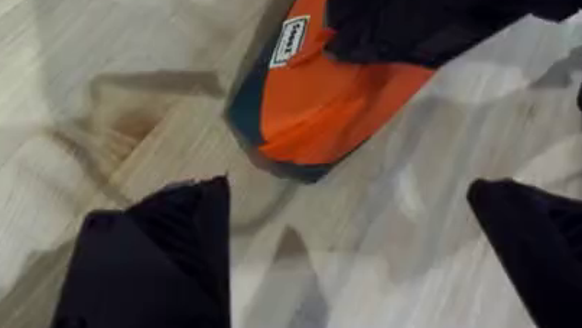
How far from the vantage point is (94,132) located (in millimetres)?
289

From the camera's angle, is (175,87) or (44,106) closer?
(44,106)

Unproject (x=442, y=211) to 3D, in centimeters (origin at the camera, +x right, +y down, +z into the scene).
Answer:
(11.2, 3.6, 41.2)

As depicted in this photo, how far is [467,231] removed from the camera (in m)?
0.419

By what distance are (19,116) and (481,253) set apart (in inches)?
13.37

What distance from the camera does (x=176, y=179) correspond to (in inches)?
12.10

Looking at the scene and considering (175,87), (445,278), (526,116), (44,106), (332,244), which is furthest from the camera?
(526,116)

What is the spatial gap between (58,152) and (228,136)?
10.5cm

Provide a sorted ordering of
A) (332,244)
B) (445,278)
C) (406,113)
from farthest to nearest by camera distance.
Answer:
(406,113)
(445,278)
(332,244)

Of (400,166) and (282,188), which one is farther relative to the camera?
(400,166)

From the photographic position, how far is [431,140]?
1.406 feet

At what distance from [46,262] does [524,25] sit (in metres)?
0.488

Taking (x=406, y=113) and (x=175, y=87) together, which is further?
(x=406, y=113)

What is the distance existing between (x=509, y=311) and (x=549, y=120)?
0.640ft

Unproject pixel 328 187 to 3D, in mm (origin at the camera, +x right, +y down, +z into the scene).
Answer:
(25, 16, 364)

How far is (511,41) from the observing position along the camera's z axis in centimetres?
52.3

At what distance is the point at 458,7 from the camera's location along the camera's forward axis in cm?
20.4

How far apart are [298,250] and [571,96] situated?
0.359m

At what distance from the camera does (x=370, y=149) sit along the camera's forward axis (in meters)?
0.393

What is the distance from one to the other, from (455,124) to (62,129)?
0.309 metres

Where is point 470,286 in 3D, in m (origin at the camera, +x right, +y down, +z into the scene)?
(0.129, 0.089, 0.405)

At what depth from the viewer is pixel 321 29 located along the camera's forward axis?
1.006 ft

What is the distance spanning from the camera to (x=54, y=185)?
0.270m
